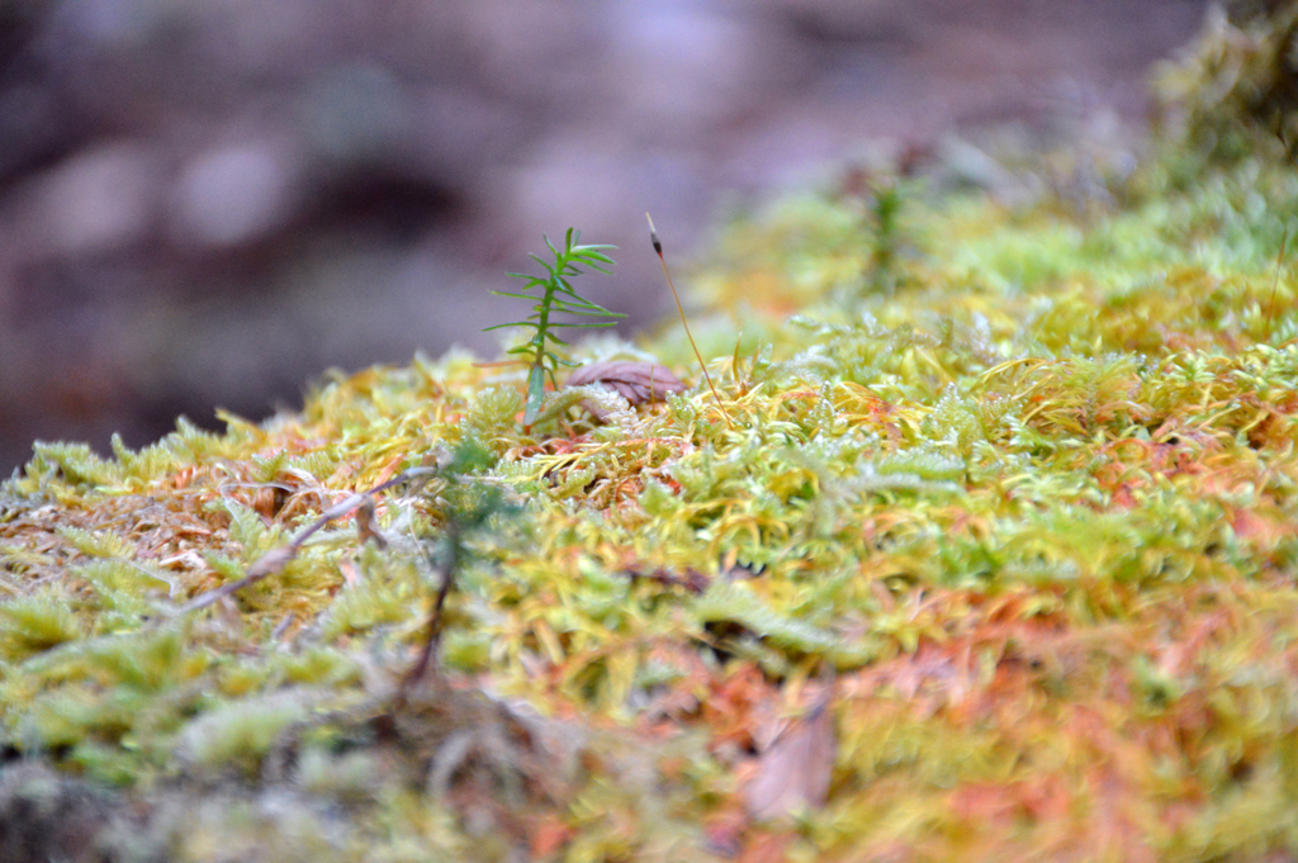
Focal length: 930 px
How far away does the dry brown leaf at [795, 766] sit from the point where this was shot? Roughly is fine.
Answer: Approx. 12 centimeters.
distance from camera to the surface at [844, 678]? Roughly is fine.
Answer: Approx. 13 centimeters.
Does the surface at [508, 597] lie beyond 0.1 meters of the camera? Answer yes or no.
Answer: Yes.
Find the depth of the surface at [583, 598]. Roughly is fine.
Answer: Approx. 13 centimeters.
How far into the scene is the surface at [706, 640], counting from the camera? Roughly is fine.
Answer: Approx. 13 centimeters.
